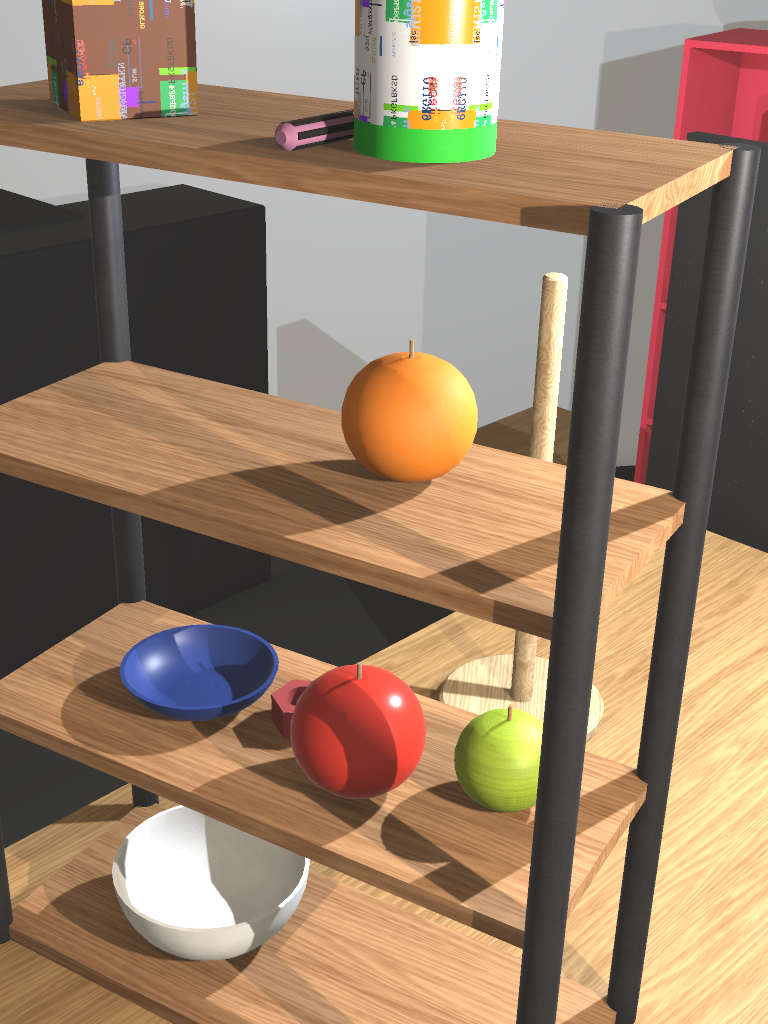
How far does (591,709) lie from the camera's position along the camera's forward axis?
123.0cm

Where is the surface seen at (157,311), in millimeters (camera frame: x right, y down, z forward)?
(-419, -371, 2451)

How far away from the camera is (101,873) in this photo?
3.334 feet

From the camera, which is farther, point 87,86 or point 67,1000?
point 67,1000

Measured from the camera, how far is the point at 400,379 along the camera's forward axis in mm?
715

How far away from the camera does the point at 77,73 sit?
67.0 cm

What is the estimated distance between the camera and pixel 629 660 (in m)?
1.33

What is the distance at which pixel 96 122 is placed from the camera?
0.68 m

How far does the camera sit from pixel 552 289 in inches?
41.95

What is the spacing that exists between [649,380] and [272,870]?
1721mm

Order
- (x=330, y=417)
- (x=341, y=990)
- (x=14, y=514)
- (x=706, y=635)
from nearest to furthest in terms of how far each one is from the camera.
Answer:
(x=330, y=417), (x=341, y=990), (x=706, y=635), (x=14, y=514)

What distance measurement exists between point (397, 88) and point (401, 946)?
0.62m

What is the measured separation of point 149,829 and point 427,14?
63.9 cm

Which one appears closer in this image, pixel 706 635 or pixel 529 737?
pixel 529 737

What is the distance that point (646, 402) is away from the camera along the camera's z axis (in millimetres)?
2544

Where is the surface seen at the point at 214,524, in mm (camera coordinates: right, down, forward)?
(-91, 7, 709)

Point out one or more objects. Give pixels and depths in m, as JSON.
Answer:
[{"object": "bowl", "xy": [205, 885], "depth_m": 0.998}]

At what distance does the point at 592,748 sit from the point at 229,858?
0.36m
